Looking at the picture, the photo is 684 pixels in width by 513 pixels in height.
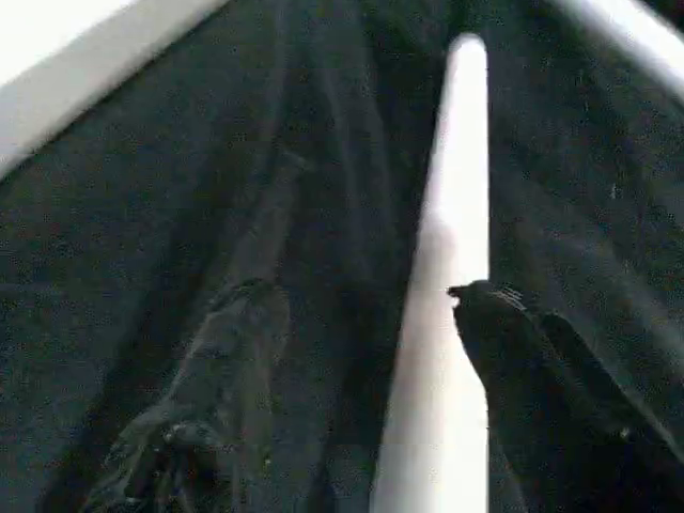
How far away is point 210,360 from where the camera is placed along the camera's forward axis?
69 millimetres

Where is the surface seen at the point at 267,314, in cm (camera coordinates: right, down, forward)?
(-1.5, 1.1, 8.4)

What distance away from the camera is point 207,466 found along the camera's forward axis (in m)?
0.06

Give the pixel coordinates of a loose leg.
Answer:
(450, 321)

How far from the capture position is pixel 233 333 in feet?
0.25

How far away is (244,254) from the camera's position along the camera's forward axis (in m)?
0.19

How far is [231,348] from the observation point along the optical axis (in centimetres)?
7.2

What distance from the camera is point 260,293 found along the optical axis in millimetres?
88

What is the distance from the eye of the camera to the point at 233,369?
6.8cm

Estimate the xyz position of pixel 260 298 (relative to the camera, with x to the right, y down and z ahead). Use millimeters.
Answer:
(-17, 8, 87)

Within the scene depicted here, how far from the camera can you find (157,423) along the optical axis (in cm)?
5.8
